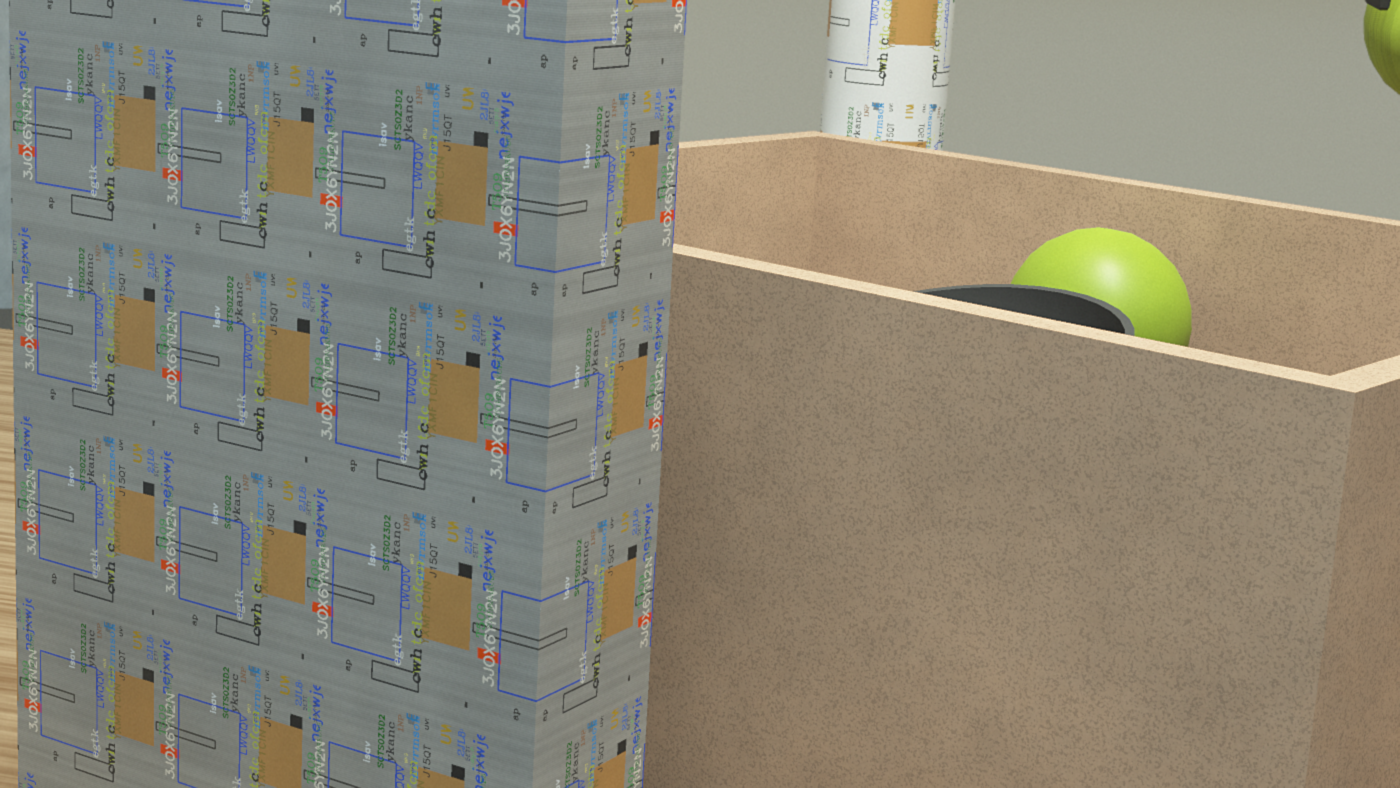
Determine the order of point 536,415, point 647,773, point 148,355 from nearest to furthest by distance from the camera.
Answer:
point 536,415, point 148,355, point 647,773

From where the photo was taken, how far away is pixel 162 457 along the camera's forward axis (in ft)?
2.170

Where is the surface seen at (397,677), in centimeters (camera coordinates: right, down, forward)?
(-8.4, 7.9, 62.8)

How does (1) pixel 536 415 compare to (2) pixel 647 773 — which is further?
(2) pixel 647 773

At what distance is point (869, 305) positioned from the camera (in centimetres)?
64.7

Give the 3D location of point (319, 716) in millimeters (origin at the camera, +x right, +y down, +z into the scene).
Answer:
(-108, 92, 646)

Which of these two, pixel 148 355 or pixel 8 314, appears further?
pixel 8 314

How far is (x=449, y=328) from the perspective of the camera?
598 mm

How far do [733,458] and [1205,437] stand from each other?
0.160m

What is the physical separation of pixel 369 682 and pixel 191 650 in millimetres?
67

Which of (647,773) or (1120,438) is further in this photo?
(647,773)

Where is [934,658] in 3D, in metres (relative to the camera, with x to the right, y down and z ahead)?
(0.067, 0.076, 0.650)

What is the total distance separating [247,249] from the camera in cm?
63.0

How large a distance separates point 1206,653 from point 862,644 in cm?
11.3

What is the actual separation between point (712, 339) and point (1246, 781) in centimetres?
20.6

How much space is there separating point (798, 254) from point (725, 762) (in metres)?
0.358

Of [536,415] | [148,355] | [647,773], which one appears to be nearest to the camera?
[536,415]

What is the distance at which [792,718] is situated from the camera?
2.257 feet

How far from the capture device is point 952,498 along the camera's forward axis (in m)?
0.638

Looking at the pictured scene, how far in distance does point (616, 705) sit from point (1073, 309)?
0.727ft

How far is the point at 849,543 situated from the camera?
0.664 m

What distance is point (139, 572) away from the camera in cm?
67.4

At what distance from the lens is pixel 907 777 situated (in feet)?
2.173
